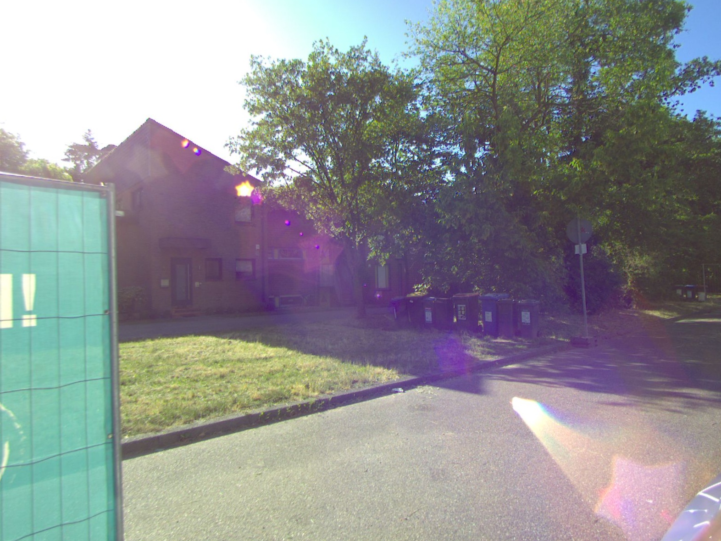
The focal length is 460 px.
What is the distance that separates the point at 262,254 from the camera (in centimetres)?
2390

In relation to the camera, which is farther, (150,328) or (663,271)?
(663,271)

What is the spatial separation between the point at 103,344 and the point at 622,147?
1358cm

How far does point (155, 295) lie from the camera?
20088 millimetres

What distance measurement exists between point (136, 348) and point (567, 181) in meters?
10.9

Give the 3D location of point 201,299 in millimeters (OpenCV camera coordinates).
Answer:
(-7608, 1322, 21550)

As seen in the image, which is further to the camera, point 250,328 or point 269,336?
point 250,328

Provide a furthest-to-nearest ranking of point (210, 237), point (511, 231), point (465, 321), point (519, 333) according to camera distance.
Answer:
point (210, 237), point (465, 321), point (519, 333), point (511, 231)

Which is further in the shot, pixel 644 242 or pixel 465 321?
pixel 644 242

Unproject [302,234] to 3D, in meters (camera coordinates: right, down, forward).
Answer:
(-3.64, -2.16, 28.14)

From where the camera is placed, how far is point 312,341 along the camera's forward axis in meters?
10.6

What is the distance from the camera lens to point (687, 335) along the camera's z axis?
11.4 metres

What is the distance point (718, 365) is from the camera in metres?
7.63

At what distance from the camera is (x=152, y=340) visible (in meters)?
11.7

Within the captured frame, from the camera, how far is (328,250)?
2980 centimetres

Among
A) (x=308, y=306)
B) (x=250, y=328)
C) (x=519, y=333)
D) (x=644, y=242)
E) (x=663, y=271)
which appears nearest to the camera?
(x=519, y=333)

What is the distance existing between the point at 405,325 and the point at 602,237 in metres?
8.46

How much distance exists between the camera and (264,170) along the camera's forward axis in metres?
14.3

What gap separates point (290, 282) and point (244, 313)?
7022 millimetres

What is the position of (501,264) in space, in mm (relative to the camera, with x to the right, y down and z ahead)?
(4122, -157, 13499)

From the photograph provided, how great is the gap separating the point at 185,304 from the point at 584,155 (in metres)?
17.4

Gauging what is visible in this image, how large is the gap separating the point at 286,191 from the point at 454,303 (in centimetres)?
604

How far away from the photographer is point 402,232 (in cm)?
1192
